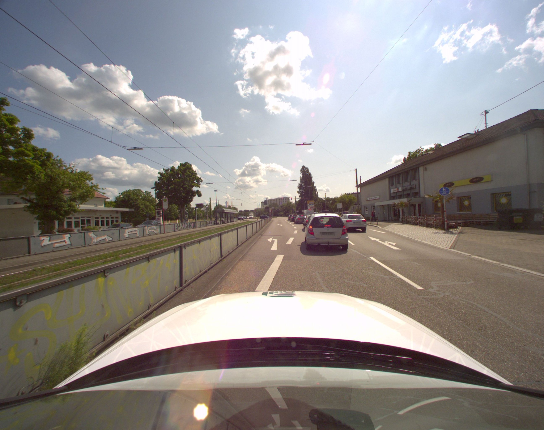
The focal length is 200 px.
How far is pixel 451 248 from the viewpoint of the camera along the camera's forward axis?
8476 millimetres

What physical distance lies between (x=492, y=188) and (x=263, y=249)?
19.6m

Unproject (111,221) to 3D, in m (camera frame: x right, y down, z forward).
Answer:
(-29.29, 1.38, 36.21)

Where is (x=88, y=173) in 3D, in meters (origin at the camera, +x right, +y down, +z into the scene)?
(-23.64, -4.96, 25.68)

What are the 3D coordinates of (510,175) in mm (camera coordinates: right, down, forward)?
(17297, -2754, 14992)

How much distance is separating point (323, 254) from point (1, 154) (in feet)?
78.6

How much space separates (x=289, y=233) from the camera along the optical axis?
16.2 m

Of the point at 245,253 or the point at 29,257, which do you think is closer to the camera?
the point at 245,253

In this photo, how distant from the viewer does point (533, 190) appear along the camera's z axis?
13.7 metres

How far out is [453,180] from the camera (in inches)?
778

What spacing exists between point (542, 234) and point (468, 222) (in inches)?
173

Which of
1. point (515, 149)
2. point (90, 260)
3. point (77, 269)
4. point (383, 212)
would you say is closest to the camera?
point (77, 269)

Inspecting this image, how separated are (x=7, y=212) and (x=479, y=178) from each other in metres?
48.6

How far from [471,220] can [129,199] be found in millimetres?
66271

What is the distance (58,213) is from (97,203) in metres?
24.3

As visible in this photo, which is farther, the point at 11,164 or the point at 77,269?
the point at 11,164

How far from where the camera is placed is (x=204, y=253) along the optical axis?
508cm

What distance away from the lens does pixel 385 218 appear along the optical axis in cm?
3041

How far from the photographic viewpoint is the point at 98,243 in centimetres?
1266

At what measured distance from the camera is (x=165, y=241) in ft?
45.7

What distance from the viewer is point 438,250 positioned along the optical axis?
809cm

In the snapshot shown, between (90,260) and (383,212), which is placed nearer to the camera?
(90,260)

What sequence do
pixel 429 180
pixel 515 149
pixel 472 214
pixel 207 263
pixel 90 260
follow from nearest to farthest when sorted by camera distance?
pixel 207 263, pixel 90 260, pixel 515 149, pixel 472 214, pixel 429 180
